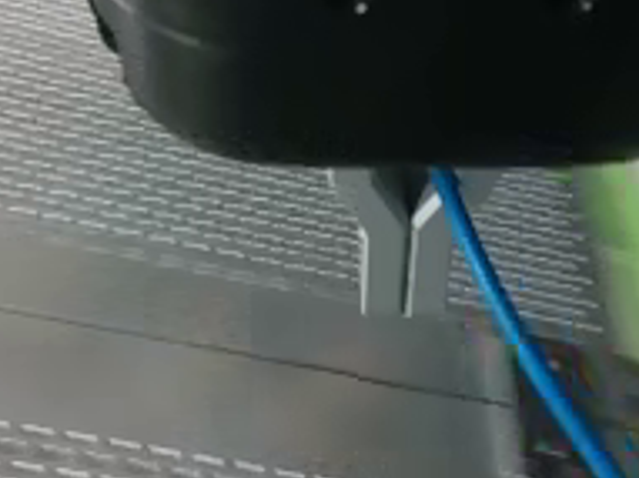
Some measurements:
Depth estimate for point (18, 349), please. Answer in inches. It's 20.0 in away.
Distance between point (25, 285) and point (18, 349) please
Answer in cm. About 4.2 cm.
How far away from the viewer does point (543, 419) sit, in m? Maybe 0.553 m.
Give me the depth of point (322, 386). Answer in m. Point (322, 386) sits about 0.537 m away.
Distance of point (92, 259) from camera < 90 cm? Yes.
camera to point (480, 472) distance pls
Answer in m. Around 0.522 m.
